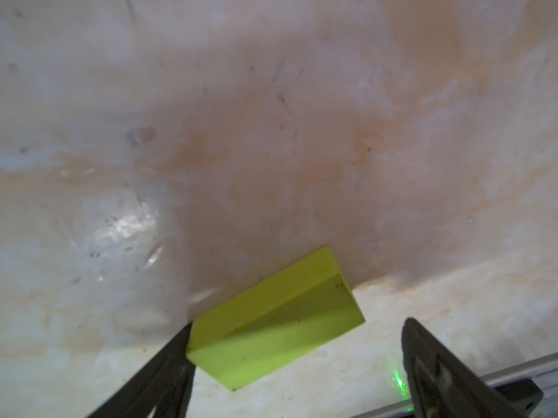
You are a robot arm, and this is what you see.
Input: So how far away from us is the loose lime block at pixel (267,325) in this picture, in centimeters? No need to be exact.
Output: That's 9 centimeters.
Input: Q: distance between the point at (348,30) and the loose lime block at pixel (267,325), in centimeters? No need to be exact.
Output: Around 9 centimeters.
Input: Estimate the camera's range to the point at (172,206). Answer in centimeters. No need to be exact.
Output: About 7 centimeters from the camera.
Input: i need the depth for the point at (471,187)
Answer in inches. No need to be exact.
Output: The depth is 3 inches.
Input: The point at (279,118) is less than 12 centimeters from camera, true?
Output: Yes
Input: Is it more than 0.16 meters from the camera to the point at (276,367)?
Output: No
